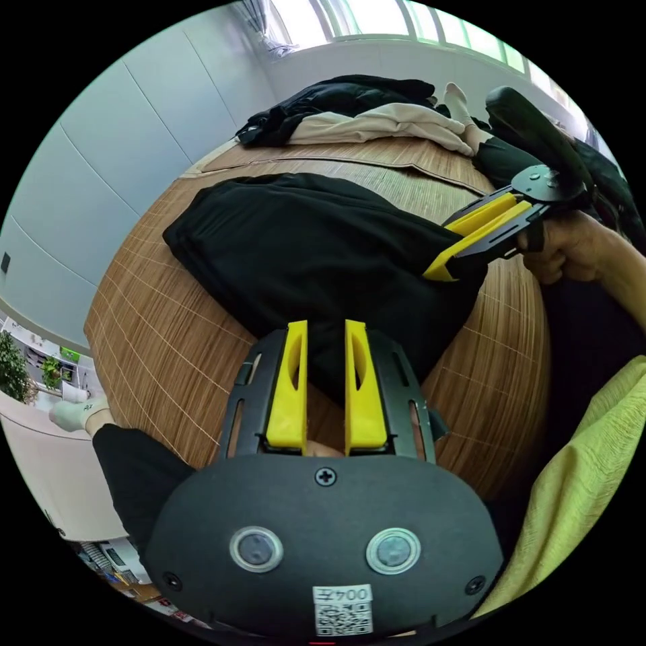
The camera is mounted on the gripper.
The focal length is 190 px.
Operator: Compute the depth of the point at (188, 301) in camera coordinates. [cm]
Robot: That's 27.6 centimeters.
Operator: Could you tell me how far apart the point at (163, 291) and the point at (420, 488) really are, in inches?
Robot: That's roughly 18.6 inches.
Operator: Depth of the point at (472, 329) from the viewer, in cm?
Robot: About 18.9 centimeters.
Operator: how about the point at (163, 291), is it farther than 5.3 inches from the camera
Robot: yes
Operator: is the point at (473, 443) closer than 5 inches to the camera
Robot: no
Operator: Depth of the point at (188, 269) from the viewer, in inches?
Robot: 11.5 inches from the camera.
